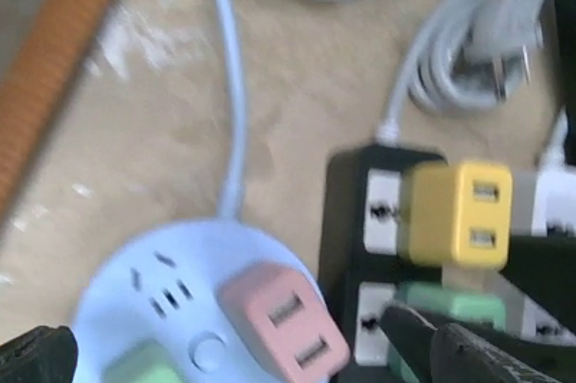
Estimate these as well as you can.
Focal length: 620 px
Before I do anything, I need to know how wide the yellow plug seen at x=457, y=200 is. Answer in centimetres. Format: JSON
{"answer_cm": 4.6}

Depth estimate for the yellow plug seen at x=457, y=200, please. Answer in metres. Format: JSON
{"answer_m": 0.232}

